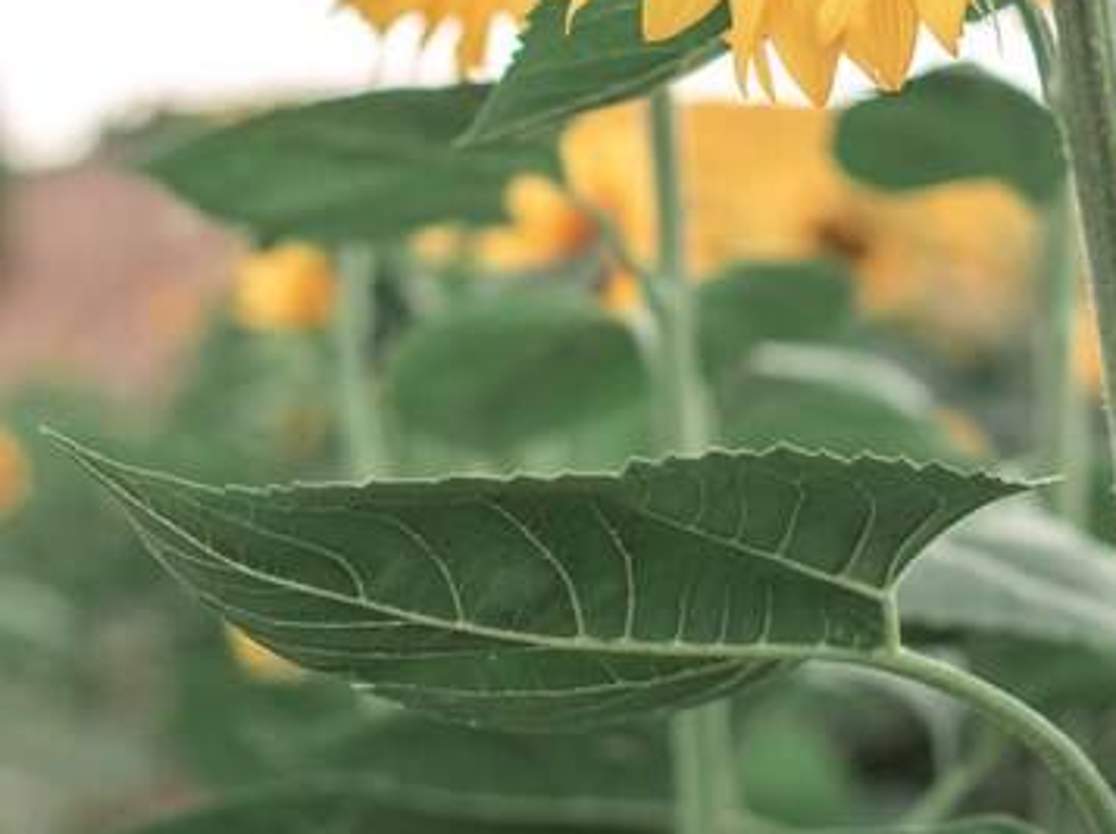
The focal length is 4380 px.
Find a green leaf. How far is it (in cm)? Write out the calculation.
Pixel: (561, 579)
Edges: (186, 579), (1011, 485)
Size in pixels = sqrt((1011 - 186)**2 + (579 - 485)**2) = 830 px
True size ~ 16.8 cm
Distance from the camera = focal length * true size / size in pixels = 4380 * 16.8 / 830 = 88.7 cm
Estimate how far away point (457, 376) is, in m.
1.442
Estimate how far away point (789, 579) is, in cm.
90.0
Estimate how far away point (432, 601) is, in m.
0.880
